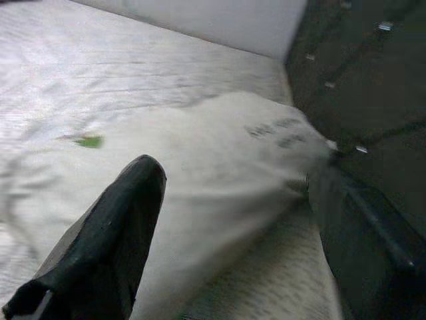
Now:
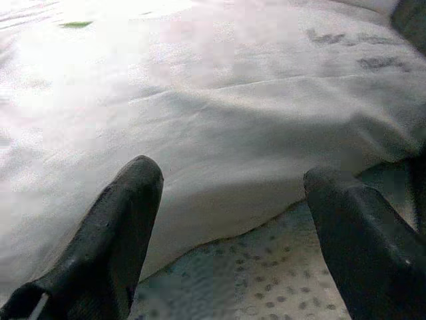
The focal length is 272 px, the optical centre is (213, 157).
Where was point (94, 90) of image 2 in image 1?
hidden
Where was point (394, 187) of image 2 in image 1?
[309, 208]
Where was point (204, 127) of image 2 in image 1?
[205, 211]
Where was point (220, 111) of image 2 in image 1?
[212, 198]
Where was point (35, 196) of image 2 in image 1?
hidden
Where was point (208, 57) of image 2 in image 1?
[195, 161]
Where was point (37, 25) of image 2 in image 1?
[59, 143]
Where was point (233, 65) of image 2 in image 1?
[211, 164]
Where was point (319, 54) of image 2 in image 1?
[256, 144]
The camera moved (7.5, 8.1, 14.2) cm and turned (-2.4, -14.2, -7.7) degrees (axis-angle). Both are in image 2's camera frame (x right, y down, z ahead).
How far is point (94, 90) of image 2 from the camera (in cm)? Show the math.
Match in image 1: hidden, so can't triangulate
Estimated depth ≈ 20.5 cm
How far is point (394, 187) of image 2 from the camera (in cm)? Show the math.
Match in image 1: (309, 208)
Lens distortion: small
With the camera's turn undone = (309, 208) rotated by (2.4, 14.2, 7.7) degrees = (384, 221)
Disparity in y = 221 - 187 = 34 px
Pixels from centre = 221 - 157 = 64 px
Depth = (focal length · move down - pixels from centre · move ahead) / disparity = (272 · 8.1 - 64 · 14.2) / 34 = (2203.2 - 908.8) / 34 = 1294.4 / 34 = 38.1 cm
